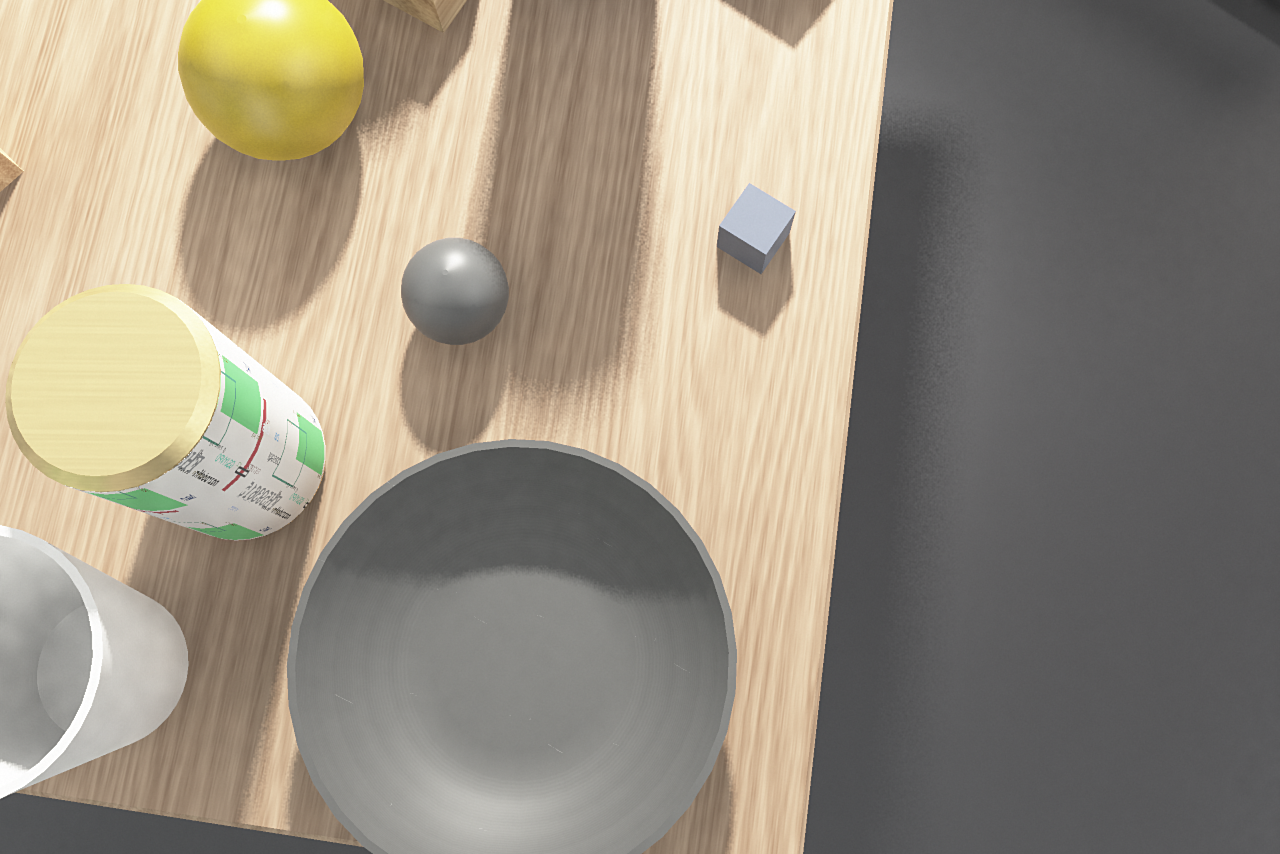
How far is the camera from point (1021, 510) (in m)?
1.35

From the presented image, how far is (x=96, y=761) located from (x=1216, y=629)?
4.081ft

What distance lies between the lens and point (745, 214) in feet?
1.51

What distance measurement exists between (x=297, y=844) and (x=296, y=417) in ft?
3.31

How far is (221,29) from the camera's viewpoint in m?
0.43

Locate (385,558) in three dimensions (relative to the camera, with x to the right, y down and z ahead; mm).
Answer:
(-98, 50, 437)

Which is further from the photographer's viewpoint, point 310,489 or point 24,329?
point 24,329

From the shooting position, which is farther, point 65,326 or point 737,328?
point 737,328

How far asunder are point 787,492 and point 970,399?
0.99 meters

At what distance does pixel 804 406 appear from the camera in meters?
0.47

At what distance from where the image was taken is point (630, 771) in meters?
0.42

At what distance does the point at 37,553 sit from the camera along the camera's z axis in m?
0.38

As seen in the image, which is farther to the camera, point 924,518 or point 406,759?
point 924,518

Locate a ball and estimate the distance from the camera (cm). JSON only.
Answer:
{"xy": [271, 74], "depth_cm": 43.1}

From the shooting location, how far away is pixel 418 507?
437 millimetres

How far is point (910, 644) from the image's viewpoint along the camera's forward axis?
1318 mm

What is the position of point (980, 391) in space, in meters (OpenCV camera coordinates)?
(0.414, -0.043, 1.384)

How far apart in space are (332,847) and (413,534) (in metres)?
0.98
